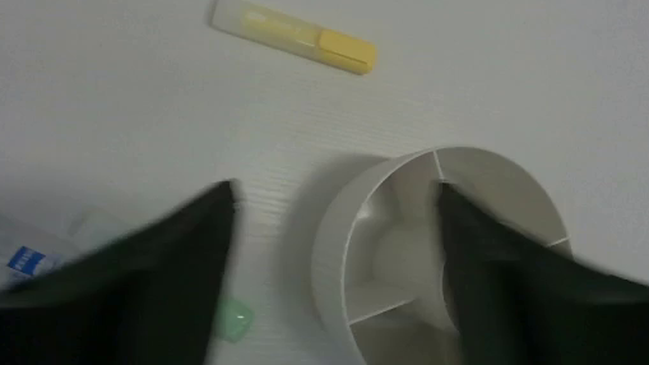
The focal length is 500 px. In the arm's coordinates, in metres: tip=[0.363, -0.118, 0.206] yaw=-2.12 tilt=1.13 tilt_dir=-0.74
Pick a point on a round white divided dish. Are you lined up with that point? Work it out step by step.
Round white divided dish: pixel (379, 278)
Going straight down, the gripper lands at: (239, 222)
Offset right in the image ≈ 0.085 m
Offset up in the image ≈ -0.037 m
Image right, in the arm's axes = (cos(yaw), sin(yaw)) = (cos(-2.12), sin(-2.12)) = (-0.522, -0.853)
Image up, in the arm's axes = (-sin(yaw), cos(yaw)) = (0.853, -0.522)
Move = offset right * image right + offset up * image up = 0.085 * (-0.522, -0.853) + (-0.037) * (0.853, -0.522) = (-0.076, -0.053) m
Target = tip + move = (0.363, -0.118) + (-0.076, -0.053) = (0.287, -0.171) m
Length of the move = sqrt((-0.076)^2 + (-0.053)^2) = 0.093 m
Lined up (within 0.02 m)? 0.093 >= 0.02, so no
